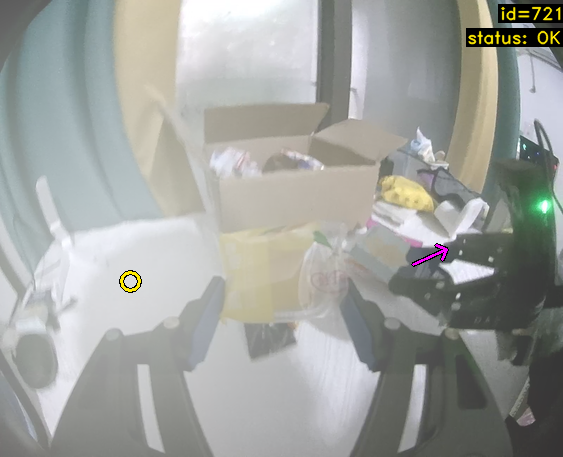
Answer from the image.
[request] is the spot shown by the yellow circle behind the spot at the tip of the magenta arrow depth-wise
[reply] Yes
